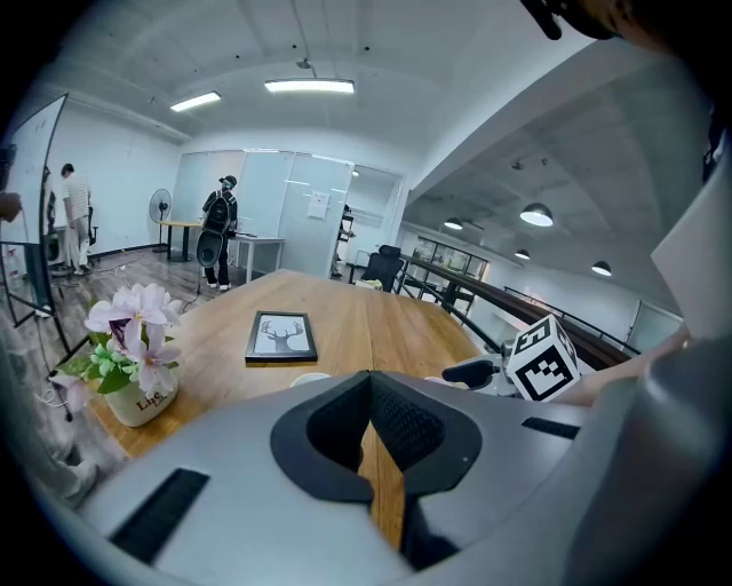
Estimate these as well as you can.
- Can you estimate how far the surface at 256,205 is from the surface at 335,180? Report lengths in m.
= 1.66
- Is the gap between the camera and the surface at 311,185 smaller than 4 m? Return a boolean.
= True
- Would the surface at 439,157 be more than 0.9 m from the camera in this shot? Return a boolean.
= True
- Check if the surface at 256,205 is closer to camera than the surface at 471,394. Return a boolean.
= False
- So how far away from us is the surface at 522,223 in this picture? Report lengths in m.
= 4.09
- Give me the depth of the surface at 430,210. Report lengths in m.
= 5.34
